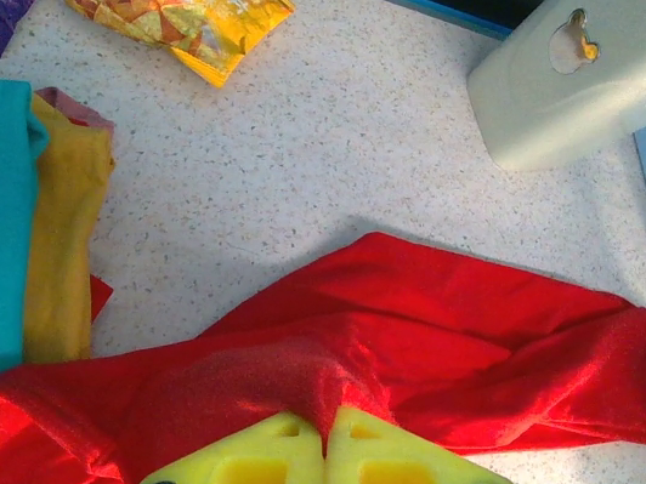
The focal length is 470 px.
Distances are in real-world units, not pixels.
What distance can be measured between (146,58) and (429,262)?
0.274 meters

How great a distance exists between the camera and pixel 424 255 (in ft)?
1.272

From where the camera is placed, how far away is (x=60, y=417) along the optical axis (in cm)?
20.0

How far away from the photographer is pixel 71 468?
21.0cm

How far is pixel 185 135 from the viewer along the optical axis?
0.358m

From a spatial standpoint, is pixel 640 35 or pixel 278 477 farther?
pixel 640 35

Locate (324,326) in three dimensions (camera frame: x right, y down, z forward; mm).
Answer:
(1, 57, 313)

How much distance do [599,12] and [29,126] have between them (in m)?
0.399

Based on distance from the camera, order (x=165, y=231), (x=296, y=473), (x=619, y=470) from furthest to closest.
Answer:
(x=619, y=470), (x=165, y=231), (x=296, y=473)

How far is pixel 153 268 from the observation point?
31.8cm

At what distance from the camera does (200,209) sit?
34.5cm

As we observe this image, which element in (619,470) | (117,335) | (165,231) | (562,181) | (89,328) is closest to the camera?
(89,328)

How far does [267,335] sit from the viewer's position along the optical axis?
29.4 centimetres

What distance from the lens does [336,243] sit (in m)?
0.383

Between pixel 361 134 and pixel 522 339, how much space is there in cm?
22.9

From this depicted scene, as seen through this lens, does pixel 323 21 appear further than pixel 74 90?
Yes

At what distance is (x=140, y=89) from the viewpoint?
0.355 meters

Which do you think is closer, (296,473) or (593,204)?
(296,473)

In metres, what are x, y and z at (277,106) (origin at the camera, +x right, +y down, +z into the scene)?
(-0.038, -0.114, 0.400)

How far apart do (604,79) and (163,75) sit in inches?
13.43

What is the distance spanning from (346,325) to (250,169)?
0.474 feet

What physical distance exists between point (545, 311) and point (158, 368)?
343mm

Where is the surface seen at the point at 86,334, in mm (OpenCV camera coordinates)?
(-125, 49, 246)
